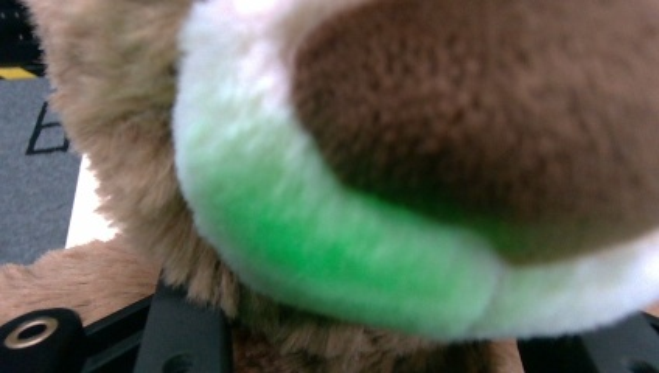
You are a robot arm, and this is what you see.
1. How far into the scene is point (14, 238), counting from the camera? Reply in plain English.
Depth: 84.3 cm.
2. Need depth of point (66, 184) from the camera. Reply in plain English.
It's roughly 92.9 cm from the lens.
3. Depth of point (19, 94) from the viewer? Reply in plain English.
Close to 107.9 cm.
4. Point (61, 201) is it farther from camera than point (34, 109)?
no
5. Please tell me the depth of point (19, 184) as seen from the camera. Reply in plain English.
About 92.1 cm.
